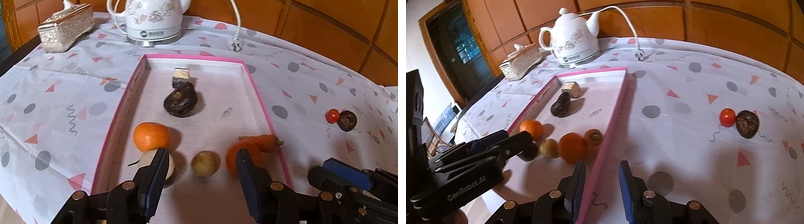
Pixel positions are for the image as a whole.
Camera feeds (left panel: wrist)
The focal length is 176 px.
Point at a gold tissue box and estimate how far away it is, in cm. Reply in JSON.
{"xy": [66, 25], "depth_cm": 33.3}
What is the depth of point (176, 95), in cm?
22.7
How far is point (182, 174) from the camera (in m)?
0.175
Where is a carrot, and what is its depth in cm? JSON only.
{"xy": [260, 142], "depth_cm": 17.8}
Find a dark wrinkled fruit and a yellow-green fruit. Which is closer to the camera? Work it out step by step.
Dark wrinkled fruit: pixel (180, 101), depth ≈ 21.7 cm
Yellow-green fruit: pixel (205, 163), depth ≈ 16.4 cm
Compare the depths: 16.4 < 21.7
Answer: yellow-green fruit
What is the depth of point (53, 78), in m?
0.275
